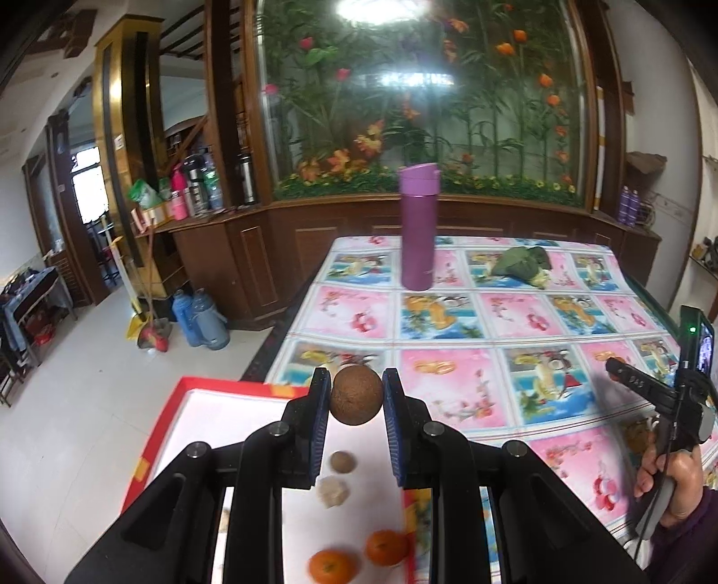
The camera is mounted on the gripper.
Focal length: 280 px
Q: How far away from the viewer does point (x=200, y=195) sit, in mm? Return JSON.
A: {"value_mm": 1427}
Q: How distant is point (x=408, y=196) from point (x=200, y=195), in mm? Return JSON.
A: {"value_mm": 1545}
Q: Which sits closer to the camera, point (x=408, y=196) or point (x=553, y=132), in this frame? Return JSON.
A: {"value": "point (x=408, y=196)"}
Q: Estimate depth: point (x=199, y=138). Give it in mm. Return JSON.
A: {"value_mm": 1404}
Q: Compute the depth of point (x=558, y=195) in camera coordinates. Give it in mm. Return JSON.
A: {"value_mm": 1114}
